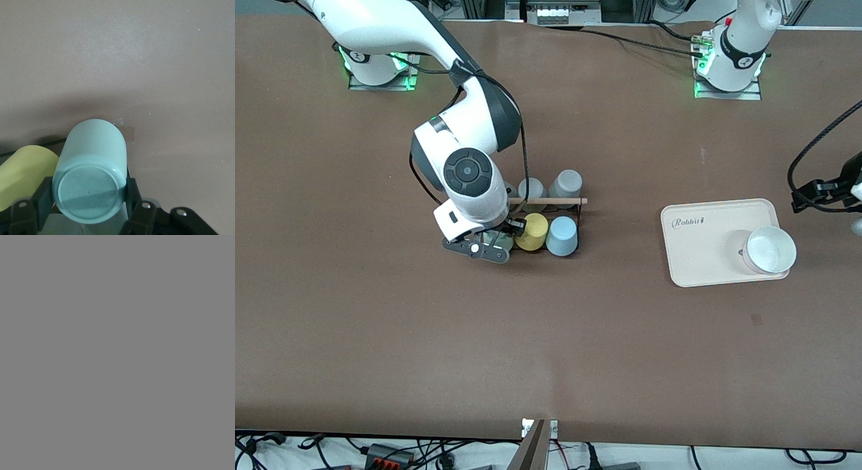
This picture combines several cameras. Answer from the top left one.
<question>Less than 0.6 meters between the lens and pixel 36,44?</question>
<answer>Yep</answer>
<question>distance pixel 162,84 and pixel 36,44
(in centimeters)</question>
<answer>~18.9 centimeters</answer>
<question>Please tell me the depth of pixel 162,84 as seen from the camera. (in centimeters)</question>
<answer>~28.8 centimeters</answer>
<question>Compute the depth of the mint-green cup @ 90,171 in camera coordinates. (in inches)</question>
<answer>~5.3 inches</answer>
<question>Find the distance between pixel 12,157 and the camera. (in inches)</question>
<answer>~7.6 inches</answer>
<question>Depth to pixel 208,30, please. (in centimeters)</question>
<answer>~27.8 centimeters</answer>
